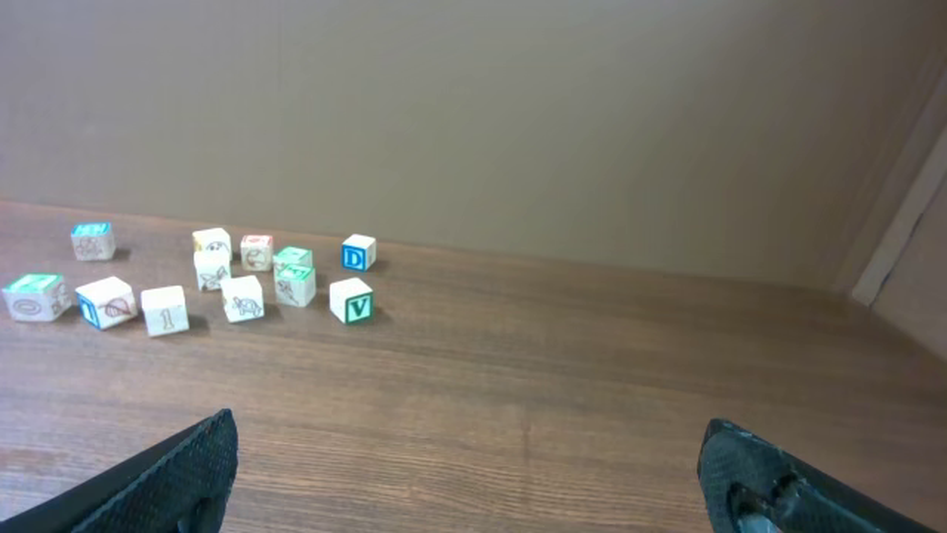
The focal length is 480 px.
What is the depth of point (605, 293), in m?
0.57
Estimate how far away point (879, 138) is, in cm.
56.6
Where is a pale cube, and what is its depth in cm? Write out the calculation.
Location: (37, 296)
Opposite edges: (37, 274), (37, 320)
Size in the image = 320 - 274 = 46 px
True size: about 3.8 cm
Depth = focal length * true size / size in the image = 480 * 3.8 / 46 = 39.7 cm
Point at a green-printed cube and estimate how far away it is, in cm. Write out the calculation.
Location: (298, 276)
Opposite edges: (275, 285), (315, 285)
Size in the image = 315 - 275 = 40 px
True size: about 3.7 cm
Depth = focal length * true size / size in the image = 480 * 3.7 / 40 = 44.4 cm
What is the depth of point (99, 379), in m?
0.35
